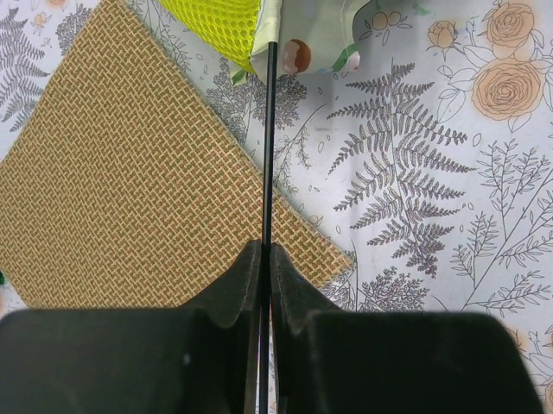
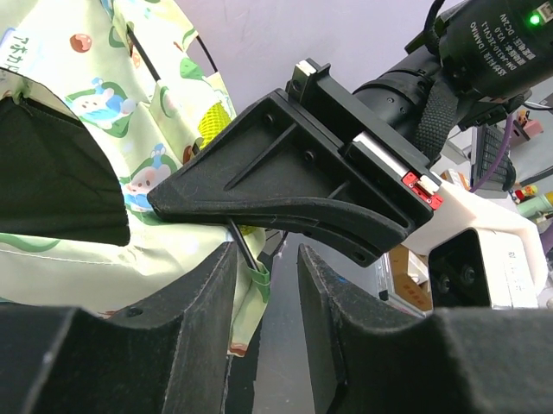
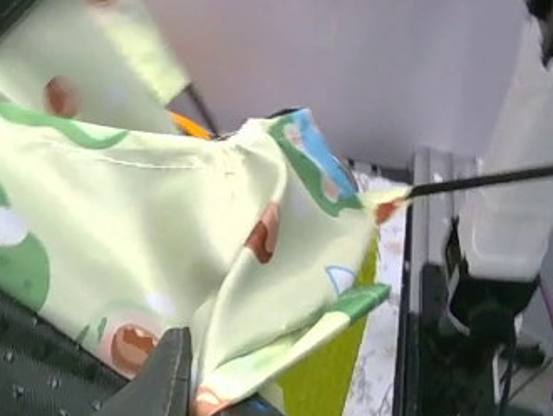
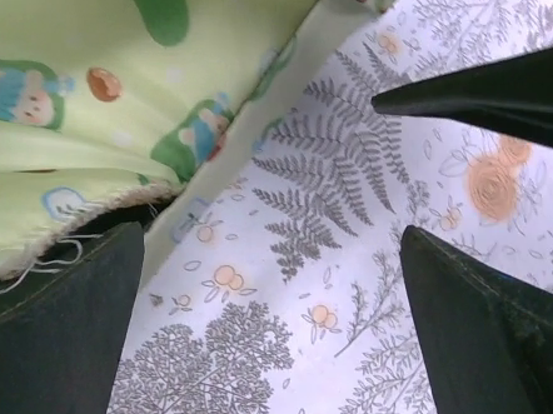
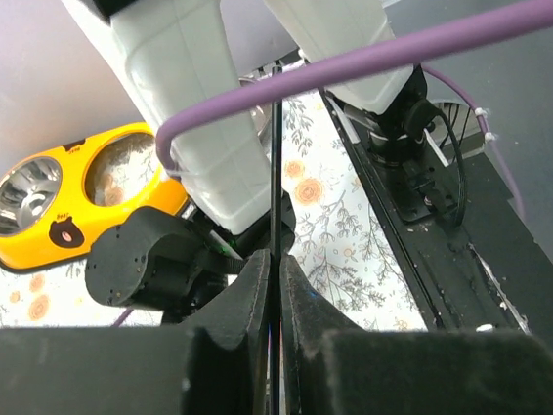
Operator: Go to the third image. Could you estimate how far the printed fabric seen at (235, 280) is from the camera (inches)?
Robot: 5.0 inches.
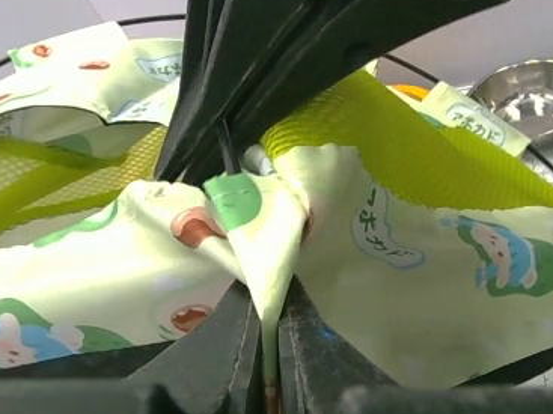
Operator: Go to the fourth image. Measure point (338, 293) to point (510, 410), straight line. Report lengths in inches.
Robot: 8.0 inches.
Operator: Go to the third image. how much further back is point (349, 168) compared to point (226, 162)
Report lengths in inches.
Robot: 26.5 inches.
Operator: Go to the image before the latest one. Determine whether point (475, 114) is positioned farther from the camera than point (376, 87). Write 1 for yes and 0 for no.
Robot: 1
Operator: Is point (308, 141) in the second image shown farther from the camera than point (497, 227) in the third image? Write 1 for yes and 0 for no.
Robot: 0
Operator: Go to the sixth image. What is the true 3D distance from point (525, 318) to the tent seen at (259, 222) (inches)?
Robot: 6.1 inches.
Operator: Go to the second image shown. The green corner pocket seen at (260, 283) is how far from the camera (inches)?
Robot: 6.3 inches.
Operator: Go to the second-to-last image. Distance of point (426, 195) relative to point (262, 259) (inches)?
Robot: 13.1 inches.
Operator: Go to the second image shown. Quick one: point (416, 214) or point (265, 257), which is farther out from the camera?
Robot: Point (265, 257).
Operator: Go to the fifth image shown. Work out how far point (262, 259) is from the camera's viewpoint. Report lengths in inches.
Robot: 5.3 inches.
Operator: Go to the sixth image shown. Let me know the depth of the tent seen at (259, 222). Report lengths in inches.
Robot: 4.9 inches.
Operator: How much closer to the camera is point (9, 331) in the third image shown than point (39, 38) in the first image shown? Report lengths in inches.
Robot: 8.2 inches.
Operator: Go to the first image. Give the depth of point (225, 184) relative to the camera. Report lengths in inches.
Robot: 11.0 inches.
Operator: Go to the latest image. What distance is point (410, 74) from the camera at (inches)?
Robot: 32.6 inches.
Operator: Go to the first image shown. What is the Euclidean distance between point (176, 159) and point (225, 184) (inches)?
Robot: 2.0 inches.
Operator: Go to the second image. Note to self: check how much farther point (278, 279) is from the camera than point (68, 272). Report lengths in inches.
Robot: 21.3 inches.
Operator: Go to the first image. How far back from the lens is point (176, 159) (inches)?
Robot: 11.5 inches.
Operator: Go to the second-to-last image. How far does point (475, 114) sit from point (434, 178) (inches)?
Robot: 4.1 inches.
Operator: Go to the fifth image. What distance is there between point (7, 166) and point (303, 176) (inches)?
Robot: 22.0 inches.
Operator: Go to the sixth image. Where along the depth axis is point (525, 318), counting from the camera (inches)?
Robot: 9.1 inches.
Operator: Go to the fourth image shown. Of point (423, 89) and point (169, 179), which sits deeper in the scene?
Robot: Point (169, 179).
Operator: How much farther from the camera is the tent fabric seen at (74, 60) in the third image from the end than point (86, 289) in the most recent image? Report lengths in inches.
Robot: 2.6 inches.
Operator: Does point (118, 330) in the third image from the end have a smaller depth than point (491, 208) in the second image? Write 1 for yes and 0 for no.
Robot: 1
